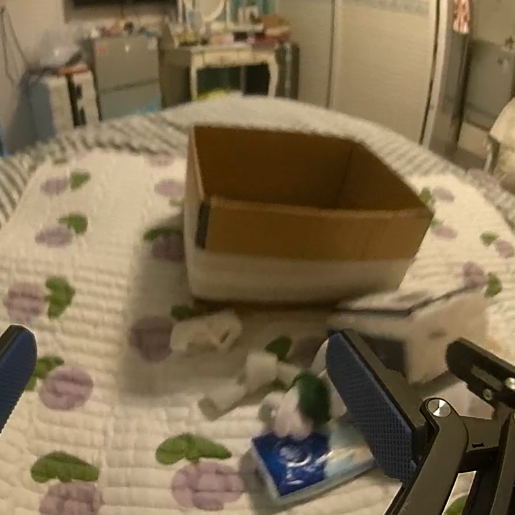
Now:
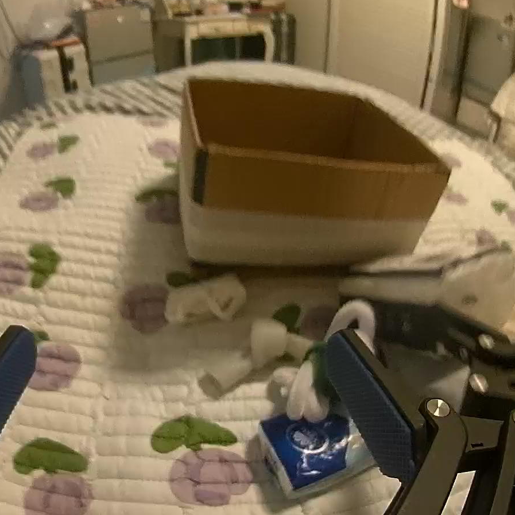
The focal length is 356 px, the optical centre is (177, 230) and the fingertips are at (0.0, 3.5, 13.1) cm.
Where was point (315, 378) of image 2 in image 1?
[300, 401]
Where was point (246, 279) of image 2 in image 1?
[242, 314]
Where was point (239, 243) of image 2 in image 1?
[237, 282]
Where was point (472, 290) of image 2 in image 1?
[440, 327]
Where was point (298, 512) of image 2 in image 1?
out of view
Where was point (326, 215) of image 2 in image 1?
[315, 258]
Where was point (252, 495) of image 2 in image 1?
[243, 502]
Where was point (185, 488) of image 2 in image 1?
[185, 495]
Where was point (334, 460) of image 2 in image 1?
[315, 472]
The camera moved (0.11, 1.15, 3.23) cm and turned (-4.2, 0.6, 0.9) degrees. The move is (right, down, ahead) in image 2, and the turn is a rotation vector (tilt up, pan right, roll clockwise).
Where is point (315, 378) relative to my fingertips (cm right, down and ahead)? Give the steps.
Same point in image 1: (300, 401)
Lens distortion: too large to triangulate
Depth ≈ 17.3 cm
Right of the camera ≈ 7.6 cm
Down from the camera ≈ 8.2 cm
Offset = (right, down, depth) − fingertips = (7.6, 8.2, 17.3) − (0.0, 3.5, 13.1) = (7.6, 4.7, 4.2) cm
Between the fingers? no
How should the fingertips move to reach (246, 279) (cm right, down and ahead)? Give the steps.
Same point in image 1: (242, 314)
Lens distortion: small
Without the rotation = (242, 314) rotated by (4.2, -0.6, -0.9) degrees = (238, 286)
Shift in x = 238 − 246 = -8 px, too small to triangulate
Depth ≈ 28.2 cm
Right of the camera = (x − centre x) × depth ÷ focal length = (246 − 177) × 28.2 ÷ 356 = 5.5 cm
Down from the camera = (y − centre y) × depth ÷ focal length = (279 − 230) × 28.2 ÷ 356 = 3.9 cm
Offset = (right, down, depth) − fingertips = (5.5, 3.9, 28.2) − (0.0, 3.5, 13.1) = (5.5, 0.4, 15.1) cm
Between the fingers? no
